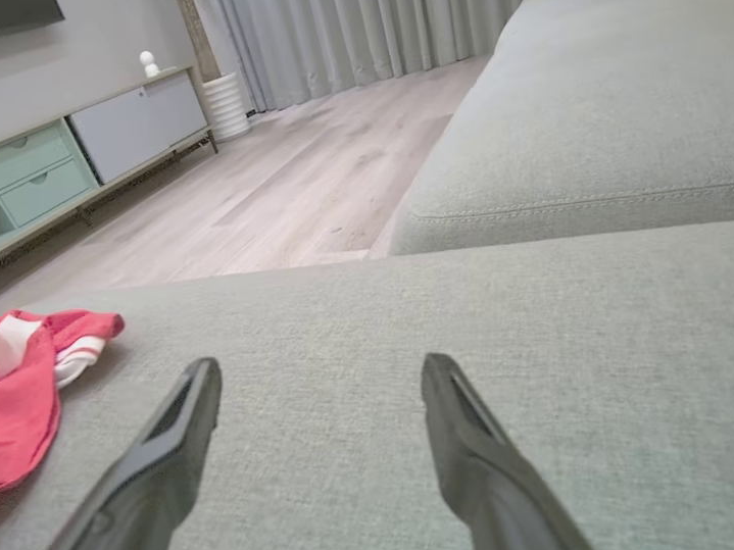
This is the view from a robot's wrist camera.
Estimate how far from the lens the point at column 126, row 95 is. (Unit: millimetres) It's about 2358 millimetres away.
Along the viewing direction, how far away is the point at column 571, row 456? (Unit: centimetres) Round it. The camera is 17 centimetres from the point at column 571, row 456.
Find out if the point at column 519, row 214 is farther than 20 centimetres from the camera Yes.
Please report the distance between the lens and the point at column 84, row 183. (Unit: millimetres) Its depth is about 2122 millimetres.
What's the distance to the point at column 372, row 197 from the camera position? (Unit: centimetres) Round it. It's roughly 161 centimetres from the lens.
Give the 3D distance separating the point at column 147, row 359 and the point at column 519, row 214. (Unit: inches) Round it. About 14 inches apart.
